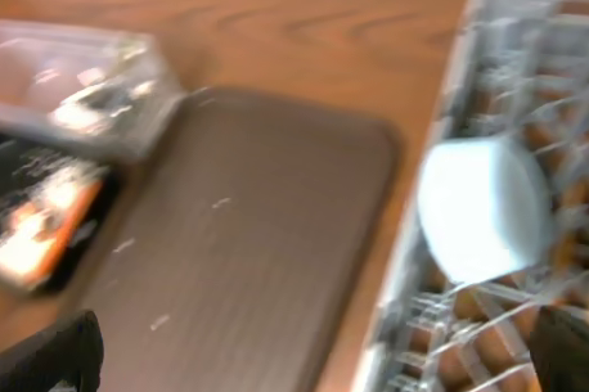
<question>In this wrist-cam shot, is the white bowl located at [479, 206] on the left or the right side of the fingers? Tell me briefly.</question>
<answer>The white bowl located at [479, 206] lies to the gripper's right.</answer>
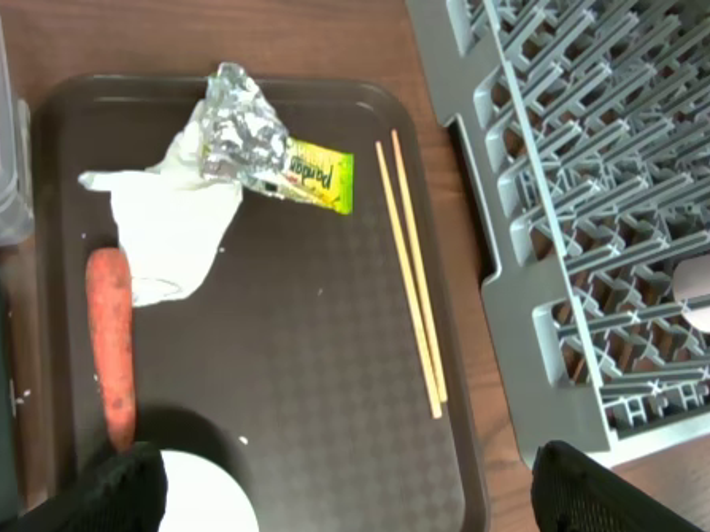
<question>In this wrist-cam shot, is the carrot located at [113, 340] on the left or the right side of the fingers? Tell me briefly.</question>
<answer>The carrot located at [113, 340] lies to the gripper's left.</answer>
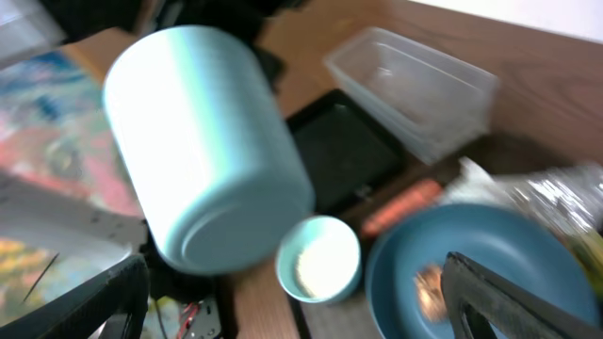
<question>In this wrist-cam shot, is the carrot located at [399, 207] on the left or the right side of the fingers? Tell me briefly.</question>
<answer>The carrot located at [399, 207] lies to the gripper's right.</answer>
